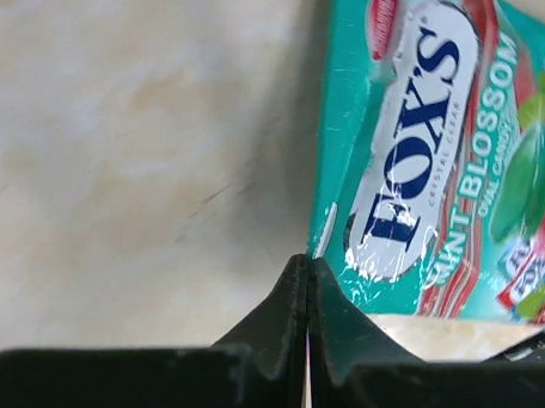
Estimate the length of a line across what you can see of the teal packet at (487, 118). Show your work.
True size ≈ 12.5 cm
Edges: (465, 317), (501, 0)
Size in pixels = √((501 − 465)² + (317 − 0)²) = 319 px
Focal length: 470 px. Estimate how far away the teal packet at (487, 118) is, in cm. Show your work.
Depth = focal length × true size / size in pixels = 470 × 12.5 / 319 = 18.4 cm
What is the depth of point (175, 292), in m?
0.175
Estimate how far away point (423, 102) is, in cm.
16.4
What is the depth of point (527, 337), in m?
0.252
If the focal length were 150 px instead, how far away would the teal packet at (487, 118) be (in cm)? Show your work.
Depth = focal length × true size / size in pixels = 150 × 12.5 / 319 = 5.9 cm
